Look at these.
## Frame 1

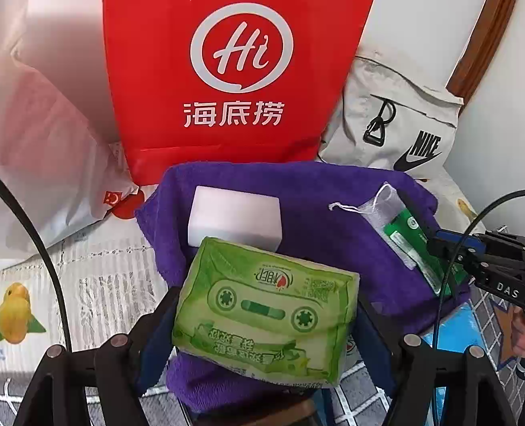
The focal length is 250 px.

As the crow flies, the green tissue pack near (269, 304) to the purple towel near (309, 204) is 20.8 centimetres.
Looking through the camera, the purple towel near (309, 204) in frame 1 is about 28.6 centimetres away.
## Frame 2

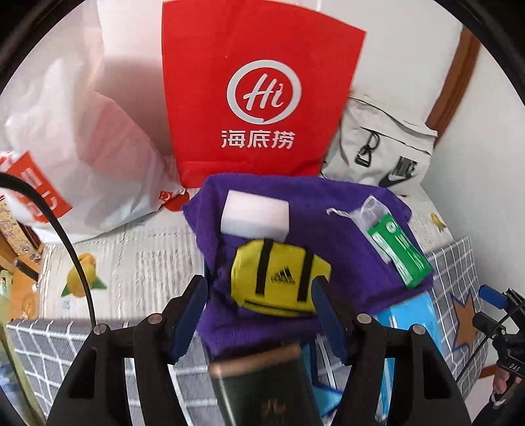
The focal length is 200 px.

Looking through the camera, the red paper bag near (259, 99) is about 19.7 centimetres away.
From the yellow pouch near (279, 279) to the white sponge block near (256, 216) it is 7.8 centimetres.
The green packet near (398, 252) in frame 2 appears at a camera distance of 26.6 centimetres.
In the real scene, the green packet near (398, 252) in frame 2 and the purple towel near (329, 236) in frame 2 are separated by 12.7 centimetres, point to point.
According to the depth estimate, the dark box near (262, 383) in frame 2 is 12.2 centimetres from the camera.
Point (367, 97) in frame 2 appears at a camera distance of 24.1 centimetres.
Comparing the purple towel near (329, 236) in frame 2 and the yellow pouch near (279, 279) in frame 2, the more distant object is the purple towel.
